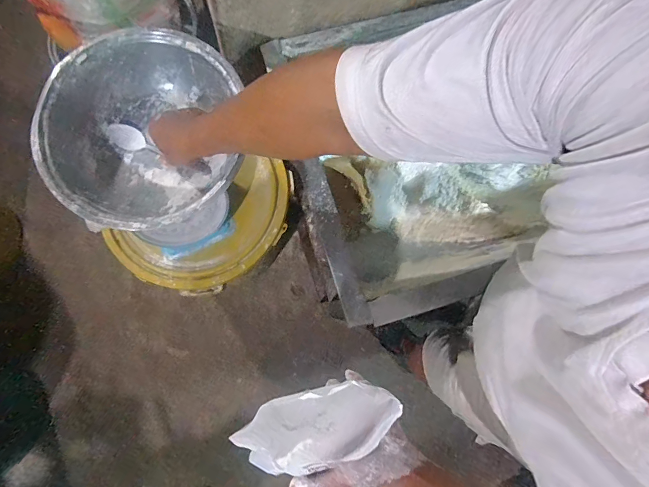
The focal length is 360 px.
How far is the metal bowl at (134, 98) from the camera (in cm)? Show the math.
Endpoints: (32, 156), (241, 157)
Real size ≈ 32.2 cm
Apparent size = sqrt((241 - 32)^2 + (157 - 156)^2) = 209 px
Depth = focal length * real size / apparent size = 360 * 32.2 / 209 = 55.5 cm
